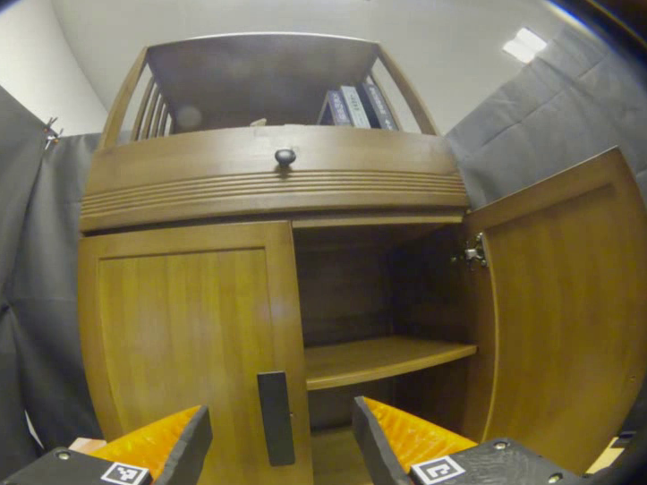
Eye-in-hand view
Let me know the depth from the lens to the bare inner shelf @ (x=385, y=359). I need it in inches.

The bare inner shelf @ (x=385, y=359) sits about 16.7 inches away.

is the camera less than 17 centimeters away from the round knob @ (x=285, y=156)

no

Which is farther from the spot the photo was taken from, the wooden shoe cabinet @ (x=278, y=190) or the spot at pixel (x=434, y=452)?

Looks like the wooden shoe cabinet @ (x=278, y=190).

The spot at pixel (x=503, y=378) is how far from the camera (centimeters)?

Somewhere near 32.3 centimeters.

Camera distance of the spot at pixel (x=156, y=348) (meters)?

Around 0.297 meters.

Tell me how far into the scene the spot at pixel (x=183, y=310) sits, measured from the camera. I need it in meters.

Maybe 0.323 meters.

